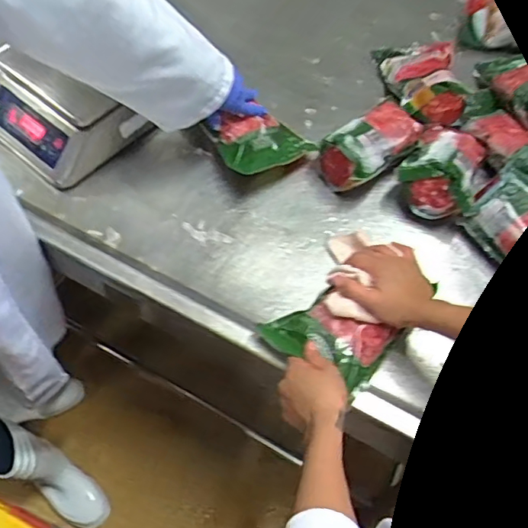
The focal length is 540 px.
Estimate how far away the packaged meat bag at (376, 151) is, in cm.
92.0
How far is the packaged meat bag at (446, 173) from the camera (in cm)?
89.9
